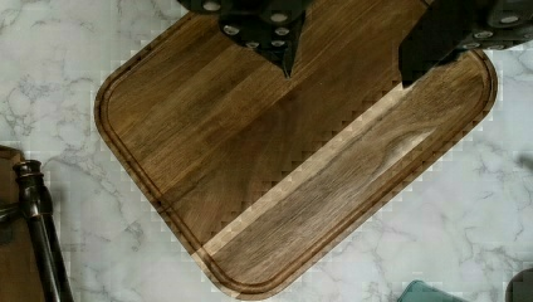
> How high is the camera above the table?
438 millimetres
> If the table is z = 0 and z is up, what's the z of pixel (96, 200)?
0 millimetres
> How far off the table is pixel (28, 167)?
83 millimetres
